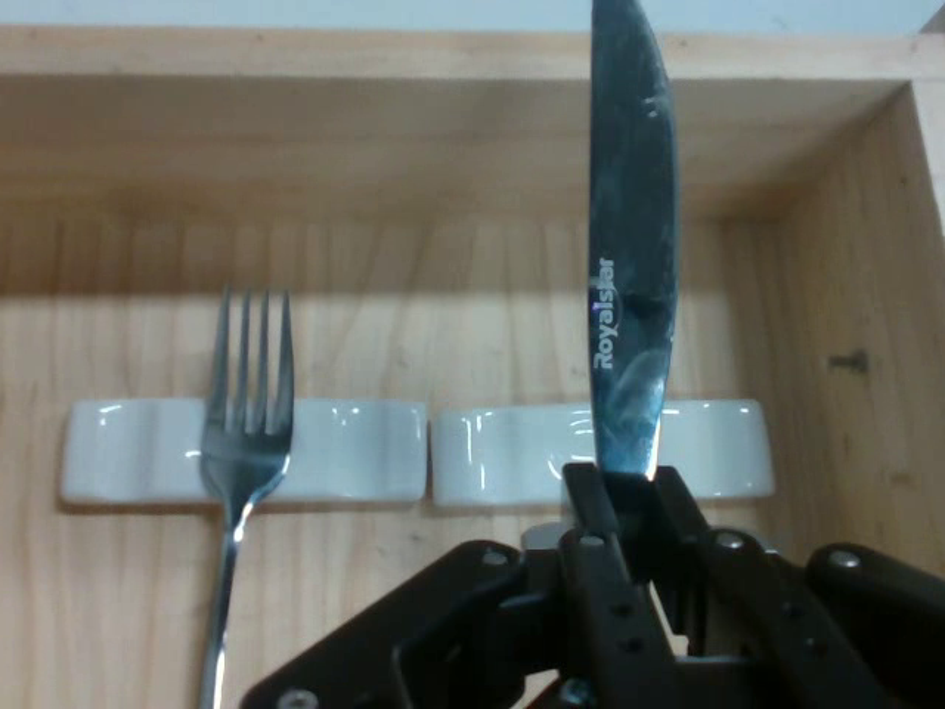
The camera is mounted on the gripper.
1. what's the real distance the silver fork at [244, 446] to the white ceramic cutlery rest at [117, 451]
4.1 cm
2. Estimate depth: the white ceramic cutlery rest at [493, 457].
30.1 cm
